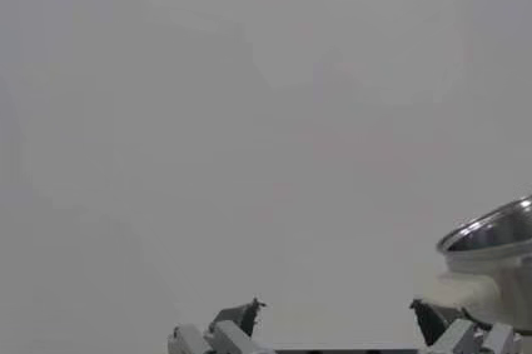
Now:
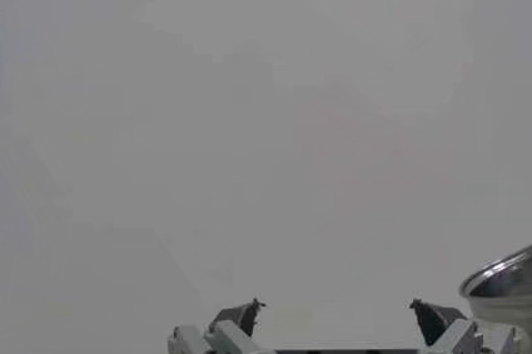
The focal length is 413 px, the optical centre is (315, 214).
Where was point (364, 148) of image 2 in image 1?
[344, 114]
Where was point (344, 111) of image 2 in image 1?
[323, 78]
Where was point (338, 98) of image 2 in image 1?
[317, 64]
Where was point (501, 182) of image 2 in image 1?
[477, 146]
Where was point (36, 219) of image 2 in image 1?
[14, 191]
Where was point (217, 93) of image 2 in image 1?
[194, 59]
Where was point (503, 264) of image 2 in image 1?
[478, 223]
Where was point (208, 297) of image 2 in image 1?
[193, 264]
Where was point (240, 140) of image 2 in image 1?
[220, 108]
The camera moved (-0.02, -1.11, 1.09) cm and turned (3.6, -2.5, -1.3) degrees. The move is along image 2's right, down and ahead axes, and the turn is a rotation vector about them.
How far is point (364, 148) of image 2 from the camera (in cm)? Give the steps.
Match in image 1: (344, 114)
Lens distortion: small
Corrected for the turn = (344, 114) rotated by (-3.6, 2.5, 1.3) degrees = (364, 142)
Parallax in y = 142 - 148 = -6 px, too small to triangulate
Estimated depth ~ 63.6 cm
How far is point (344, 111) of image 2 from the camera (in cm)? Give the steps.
Match in image 1: (323, 78)
Lens distortion: small
Corrected for the turn = (323, 78) rotated by (-3.6, 2.5, 1.3) degrees = (343, 106)
Parallax in y = 106 - 111 = -5 px, too small to triangulate
Estimated depth ~ 63.4 cm
